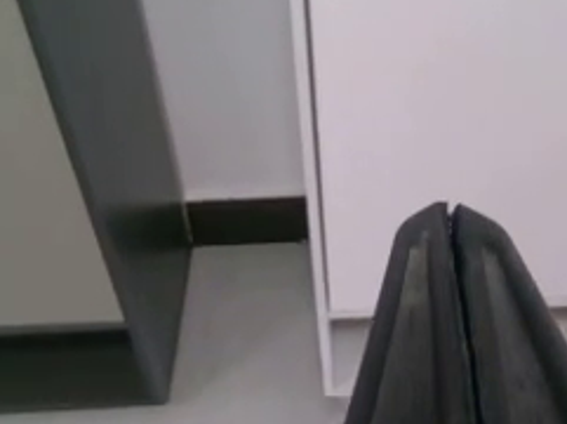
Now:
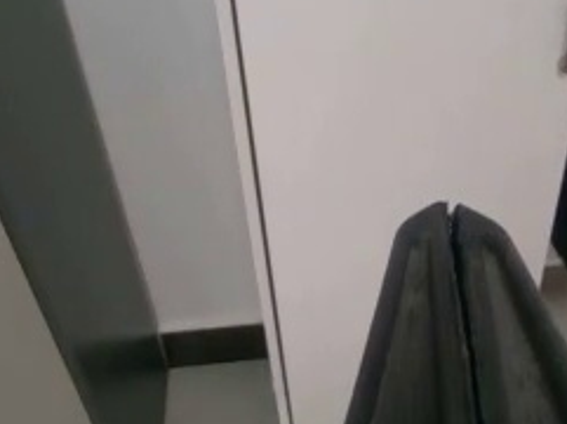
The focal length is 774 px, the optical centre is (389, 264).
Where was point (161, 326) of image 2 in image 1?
[187, 194]
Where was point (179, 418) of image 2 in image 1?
[204, 293]
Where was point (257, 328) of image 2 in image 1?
[299, 202]
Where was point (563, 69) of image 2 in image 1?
out of view
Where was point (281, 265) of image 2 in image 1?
[325, 29]
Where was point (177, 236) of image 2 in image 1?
[210, 82]
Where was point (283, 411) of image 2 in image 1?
[319, 241]
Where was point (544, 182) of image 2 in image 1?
out of view
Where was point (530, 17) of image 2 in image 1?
out of view
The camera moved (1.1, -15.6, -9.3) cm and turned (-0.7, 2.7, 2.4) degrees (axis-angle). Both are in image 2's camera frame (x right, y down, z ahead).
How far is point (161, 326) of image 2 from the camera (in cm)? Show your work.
Same point in image 1: (187, 194)
Lens distortion: small
Corrected for the turn = (187, 194) rotated by (0.7, -2.7, -2.4) degrees = (144, 193)
Disparity in y = 193 - 326 = -133 px
Pixels from centre = 193 - 264 = -71 px
Depth = (focal length * move down - pixels from centre * move ahead) / disparity = (774 * (-15.6) - (-71) * (-9.3)) / (-133) = (-12074.4 - 660.3) / (-133) = -12734.7 / (-133) = 95.7 cm
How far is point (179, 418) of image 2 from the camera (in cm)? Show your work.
Same point in image 1: (204, 293)
Lens distortion: small
Corrected for the turn = (204, 293) rotated by (0.7, -2.7, -2.4) degrees = (166, 292)
Disparity in y = 292 - 418 = -126 px
Pixels from centre = 292 - 264 = 28 px
Depth = (focal length * move down - pixels from centre * move ahead) / disparity = (774 * (-15.6) - 28 * (-9.3)) / (-126) = (-12074.4 - (-260.4)) / (-126) = -11814 / (-126) = 93.8 cm
